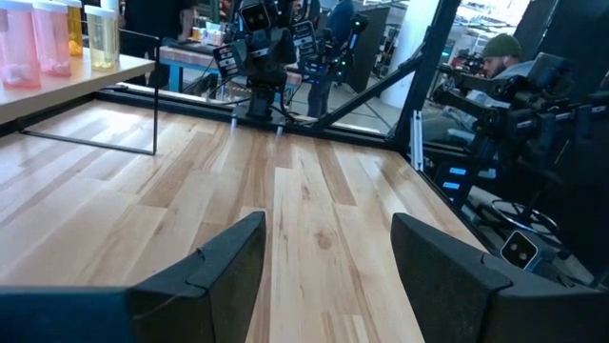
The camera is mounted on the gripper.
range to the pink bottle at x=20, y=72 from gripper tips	276 mm
